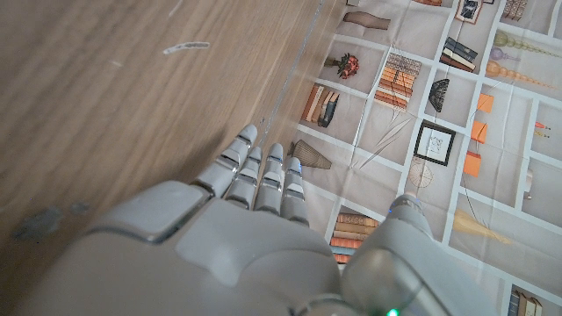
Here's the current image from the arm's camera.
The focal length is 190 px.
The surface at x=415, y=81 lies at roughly 63cm from the camera.
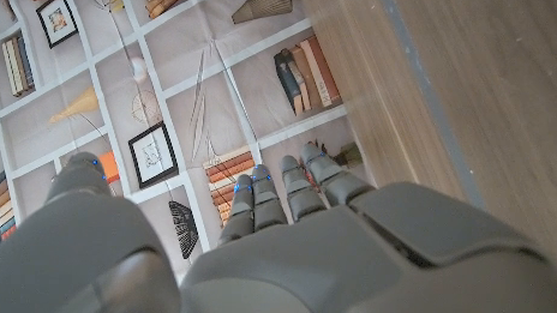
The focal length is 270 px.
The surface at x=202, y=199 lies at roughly 53cm from the camera.
